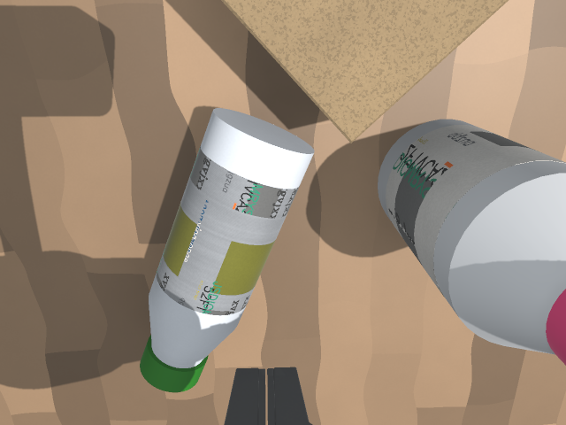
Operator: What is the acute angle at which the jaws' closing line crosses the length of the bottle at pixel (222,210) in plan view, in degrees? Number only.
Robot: 68
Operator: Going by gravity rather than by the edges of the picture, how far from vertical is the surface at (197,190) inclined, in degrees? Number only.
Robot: 40
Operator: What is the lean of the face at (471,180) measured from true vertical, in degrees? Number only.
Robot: 0
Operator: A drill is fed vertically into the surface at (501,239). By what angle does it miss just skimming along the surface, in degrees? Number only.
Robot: 33
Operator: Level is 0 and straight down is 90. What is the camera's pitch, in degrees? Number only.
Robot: 68
